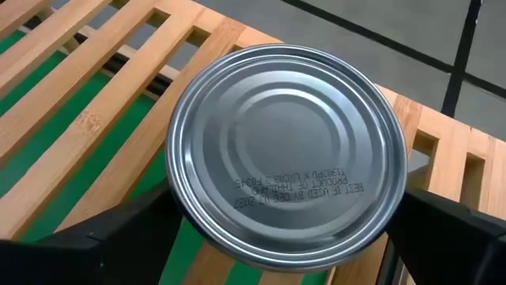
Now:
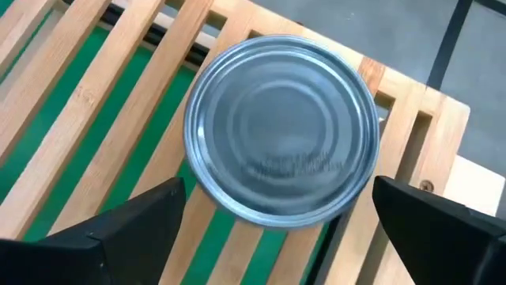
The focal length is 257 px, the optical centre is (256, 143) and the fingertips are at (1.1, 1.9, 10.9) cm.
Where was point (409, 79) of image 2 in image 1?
[449, 119]
